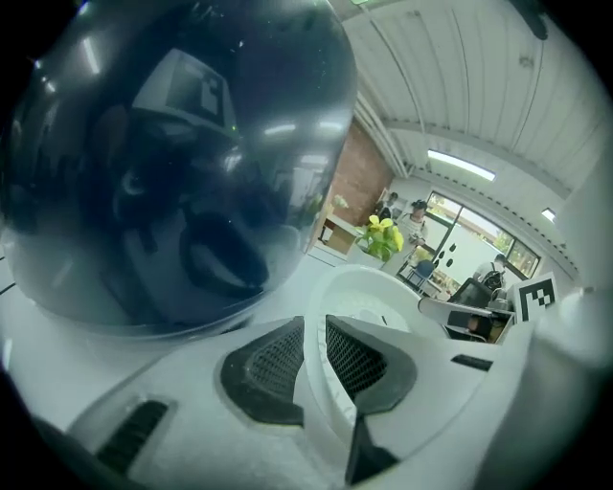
Determine whether the surface at (415, 183) or the surface at (420, 150) is closer to the camera. surface at (420, 150)
Find the real distance, not the image one, between the surface at (369, 186) and the surface at (420, 150). Report lengths in m. Digits only. 1.48
Between the surface at (408, 155) and the surface at (373, 248), how far is it (m)? Digits only. 4.18
Estimate, in the real 3D scene, the distance from the surface at (365, 244) to the surface at (415, 183). Report lengths in m. Digits only. 4.52
